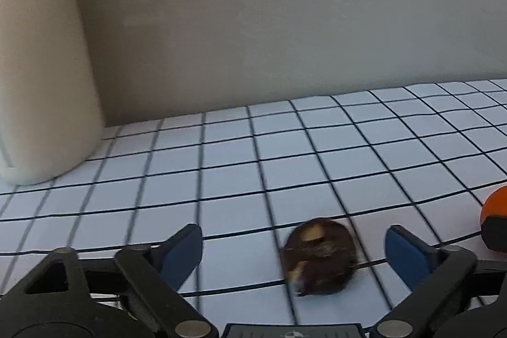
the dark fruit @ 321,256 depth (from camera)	16 cm
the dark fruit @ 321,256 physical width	4 cm
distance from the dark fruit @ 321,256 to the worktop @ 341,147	14 cm
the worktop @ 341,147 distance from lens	29 cm
